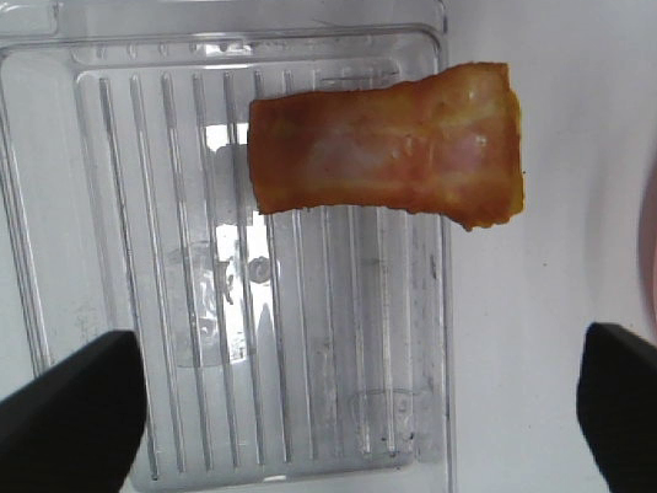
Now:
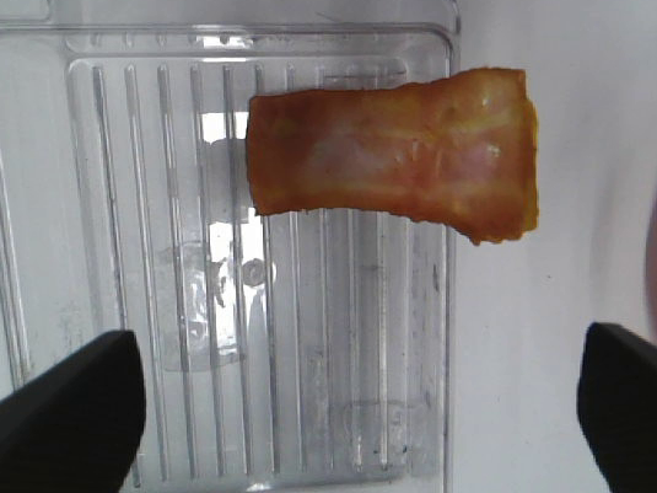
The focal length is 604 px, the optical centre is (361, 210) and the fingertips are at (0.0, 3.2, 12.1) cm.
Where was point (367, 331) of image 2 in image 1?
[371, 322]
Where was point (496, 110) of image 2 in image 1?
[482, 102]
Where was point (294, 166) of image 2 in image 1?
[294, 166]
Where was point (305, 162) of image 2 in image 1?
[304, 162]
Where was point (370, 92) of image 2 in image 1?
[365, 92]
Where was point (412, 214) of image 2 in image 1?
[408, 206]
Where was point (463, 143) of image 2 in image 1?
[453, 135]
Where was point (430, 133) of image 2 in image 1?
[423, 128]
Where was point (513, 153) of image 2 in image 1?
[500, 141]
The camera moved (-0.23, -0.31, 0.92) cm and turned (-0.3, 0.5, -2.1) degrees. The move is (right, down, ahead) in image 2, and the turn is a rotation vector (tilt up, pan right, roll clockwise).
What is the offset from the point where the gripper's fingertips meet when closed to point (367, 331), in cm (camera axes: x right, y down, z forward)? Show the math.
Match in image 1: (371, 322)
Lens distortion: small
With the camera's turn undone = (371, 322) rotated by (0.3, -0.5, 2.1) degrees = (362, 319)
Shift in y = 319 - 331 = -12 px
Pixels from centre = 319 - 210 = 109 px
Depth = (focal length * move down - pixels from centre * move ahead) / shift = (604 * (-0.31) - 109 * 0.92) / (-12) = (-187.24 - 100.28) / (-12) = -287.52 / (-12) = 24.0 cm
Right of the camera = (x - centre x) * depth / focal length = (367 - 361) * 24.0 / 604 = 0.2 cm
Down from the camera = (y - centre y) * depth / focal length = (331 - 210) * 24.0 / 604 = 4.8 cm
Offset = (right, down, depth) - fingertips = (0.2, 4.8, 24.0) - (0.0, 3.2, 12.1) = (0.2, 1.6, 11.9) cm
Would the fingertips close on that exact spot? no
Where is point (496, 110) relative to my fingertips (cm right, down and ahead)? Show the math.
Match in image 1: (482, 102)
Lens distortion: small, but there's too little parallax to triangulate reliably
Depth ≈ 15.2 cm
Right of the camera = (x - centre x) * depth / focal length = (496 - 361) * 15.2 / 604 = 3.4 cm
Down from the camera = (y - centre y) * depth / focal length = (110 - 210) * 15.2 / 604 = -2.5 cm
Offset = (right, down, depth) - fingertips = (3.4, -2.5, 15.2) - (0.0, 3.2, 12.1) = (3.4, -5.7, 3.1) cm
Would the fingertips close on that exact spot? no
